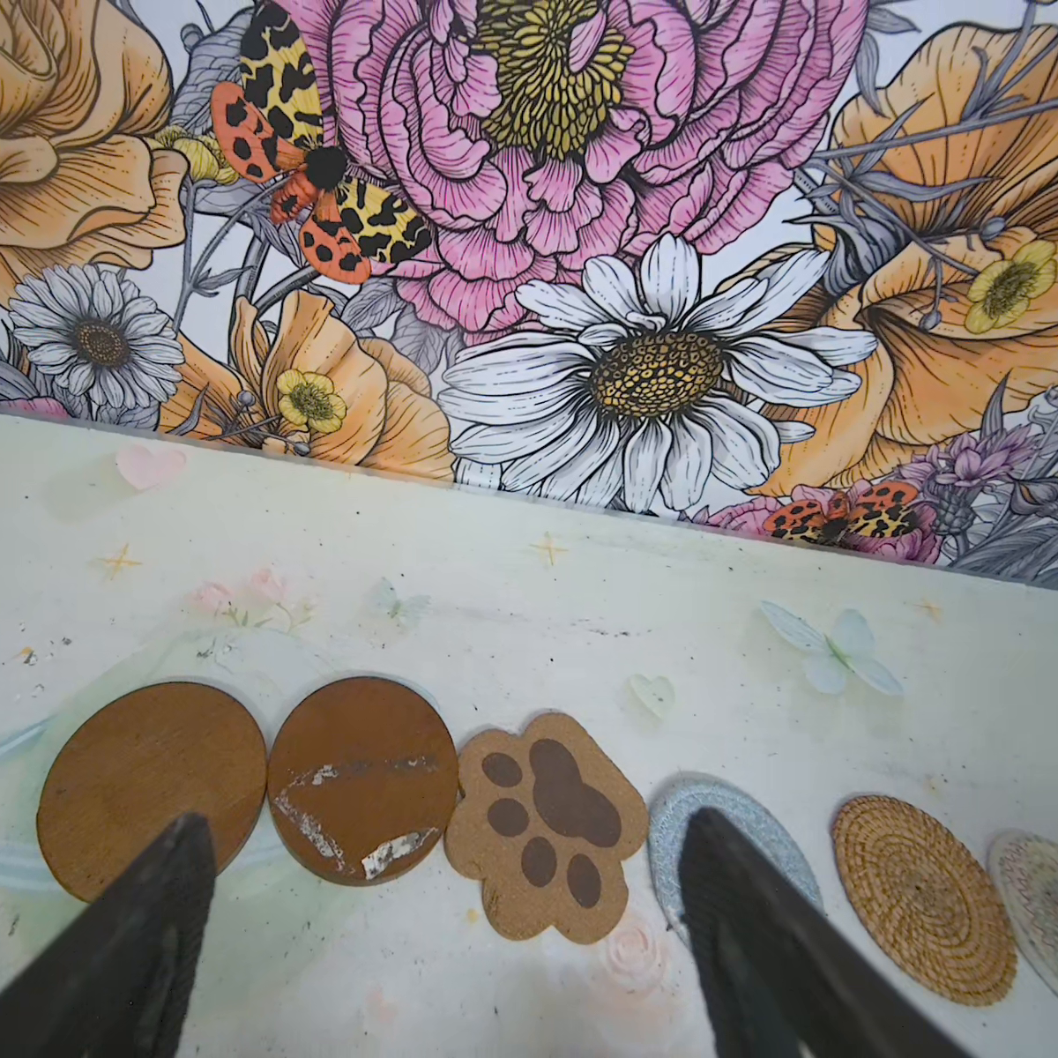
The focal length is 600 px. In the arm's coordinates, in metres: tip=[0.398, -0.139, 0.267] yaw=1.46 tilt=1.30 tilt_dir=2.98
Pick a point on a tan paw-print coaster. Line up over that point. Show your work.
Tan paw-print coaster: pixel (551, 817)
Spot straight below the gripper: below the image
Gap right in the image: about 0.117 m
Gap up in the image: about 0.110 m
Image right, in the arm's axes = (cos(yaw), sin(yaw)) = (cos(1.46), sin(1.46)) = (0.111, 0.994)
Image up, in the arm's axes = (-sin(yaw), cos(yaw)) = (-0.994, 0.111)
Move = gap right * image right + gap up * image up = 0.117 * (0.111, 0.994) + 0.110 * (-0.994, 0.111) = (-0.096, 0.129) m
Target = tip + move = (0.398, -0.139) + (-0.096, 0.129) = (0.302, -0.010) m
Length of the move = sqrt((-0.096)^2 + 0.129^2) = 0.161 m
Lined up before the move (within 0.02 m)? 0.161 >= 0.02, so no
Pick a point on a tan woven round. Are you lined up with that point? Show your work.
Tan woven round: pixel (921, 890)
Spot straight below the gripper: below the image
Gap right in the image: about 0.356 m
Gap up in the image: about 0.087 m
Image right, in the arm's axes = (cos(yaw), sin(yaw)) = (cos(1.46), sin(1.46)) = (0.111, 0.994)
Image up, in the arm's axes = (-sin(yaw), cos(yaw)) = (-0.994, 0.111)
Move = gap right * image right + gap up * image up = 0.356 * (0.111, 0.994) + 0.087 * (-0.994, 0.111) = (-0.047, 0.364) m
Target = tip + move = (0.398, -0.139) + (-0.047, 0.364) = (0.351, 0.225) m
Length of the move = sqrt((-0.047)^2 + 0.364^2) = 0.367 m
Lined up (within 0.02 m)? 0.367 >= 0.02, so no
